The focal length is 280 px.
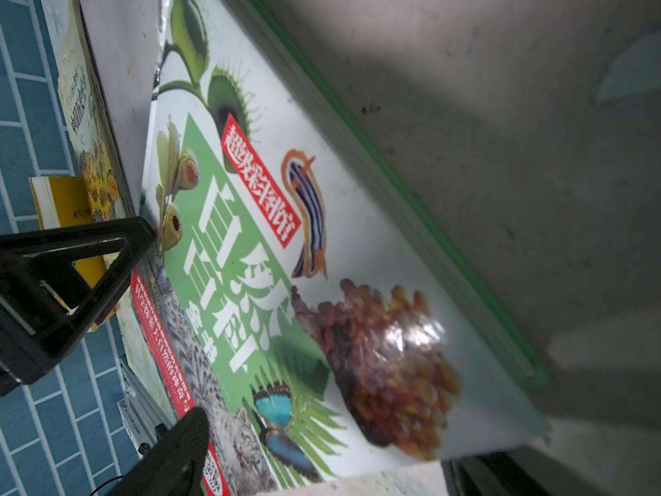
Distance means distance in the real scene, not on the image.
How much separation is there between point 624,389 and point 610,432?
1.2 centimetres

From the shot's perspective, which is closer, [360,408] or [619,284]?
[619,284]

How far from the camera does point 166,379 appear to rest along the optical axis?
0.640 feet

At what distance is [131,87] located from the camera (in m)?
0.22

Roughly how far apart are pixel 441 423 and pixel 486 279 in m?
0.04

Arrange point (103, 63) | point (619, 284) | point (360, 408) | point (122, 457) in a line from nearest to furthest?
point (619, 284), point (360, 408), point (103, 63), point (122, 457)

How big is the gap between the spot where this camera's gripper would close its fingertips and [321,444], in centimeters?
2.3

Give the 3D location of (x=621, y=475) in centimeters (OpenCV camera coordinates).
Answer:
(7.2, 5.3, 7.0)

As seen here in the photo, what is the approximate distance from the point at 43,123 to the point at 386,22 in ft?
1.91

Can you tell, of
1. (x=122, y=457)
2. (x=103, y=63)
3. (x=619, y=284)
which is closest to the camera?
(x=619, y=284)

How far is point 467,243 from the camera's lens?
8.3 cm

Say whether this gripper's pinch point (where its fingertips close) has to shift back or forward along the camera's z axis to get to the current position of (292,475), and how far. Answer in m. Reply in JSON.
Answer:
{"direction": "forward", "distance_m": 0.031}

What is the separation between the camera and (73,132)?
37.4cm

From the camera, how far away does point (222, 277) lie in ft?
0.40

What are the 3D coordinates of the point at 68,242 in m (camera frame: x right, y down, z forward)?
(-0.119, -0.002, 0.121)

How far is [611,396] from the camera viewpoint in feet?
0.23

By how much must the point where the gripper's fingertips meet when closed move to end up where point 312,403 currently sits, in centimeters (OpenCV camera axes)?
(-0.1, 0.1, 1.2)

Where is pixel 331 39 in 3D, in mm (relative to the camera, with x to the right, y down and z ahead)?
(0, -64, 95)

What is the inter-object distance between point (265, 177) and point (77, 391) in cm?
62.6

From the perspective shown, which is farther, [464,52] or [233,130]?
[233,130]

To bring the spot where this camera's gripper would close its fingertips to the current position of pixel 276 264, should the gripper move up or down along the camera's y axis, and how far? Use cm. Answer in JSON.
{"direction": "up", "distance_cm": 4.8}

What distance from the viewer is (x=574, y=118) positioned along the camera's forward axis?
2.58 inches

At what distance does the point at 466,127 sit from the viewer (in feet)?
0.26

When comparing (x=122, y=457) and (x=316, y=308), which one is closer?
(x=316, y=308)

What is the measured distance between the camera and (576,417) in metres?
0.07

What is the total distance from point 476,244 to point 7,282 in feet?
0.56

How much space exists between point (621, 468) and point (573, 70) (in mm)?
89
